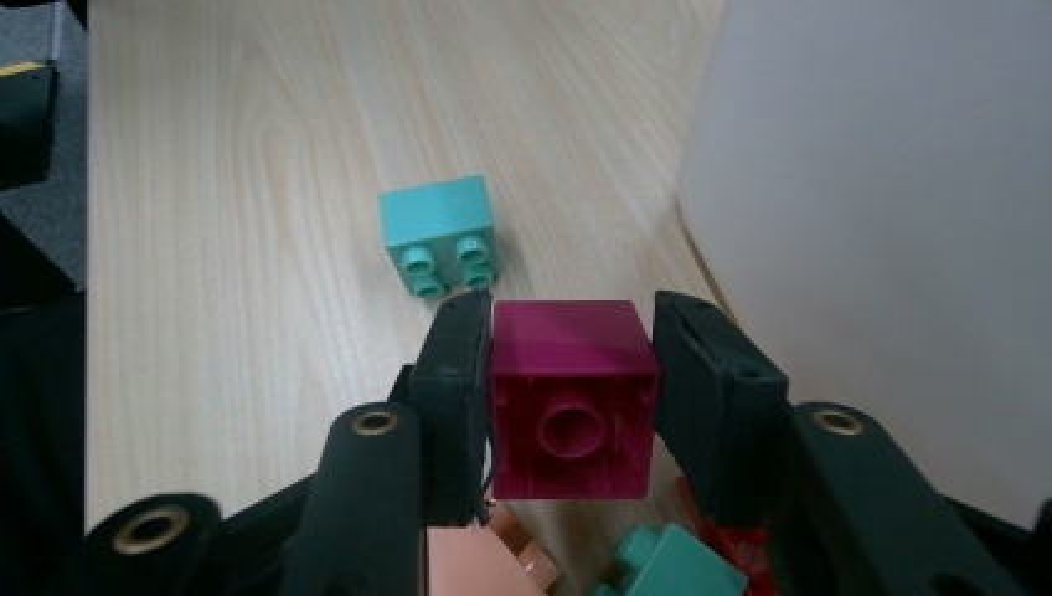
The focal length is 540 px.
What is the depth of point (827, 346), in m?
0.118
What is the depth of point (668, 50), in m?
0.225
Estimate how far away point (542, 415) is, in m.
0.090
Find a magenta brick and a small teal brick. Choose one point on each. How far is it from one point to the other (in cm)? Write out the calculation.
Magenta brick: pixel (571, 401), depth ≈ 8.8 cm
Small teal brick: pixel (440, 229), depth ≈ 15.3 cm
Gap in the image plane ≈ 4.8 cm
Depth gap = 15.3 − 8.8 = 6.5 cm
Distance = √(gap in the image plane² + depth gap²) = √(4.8² + 6.5²) = 8.1 cm
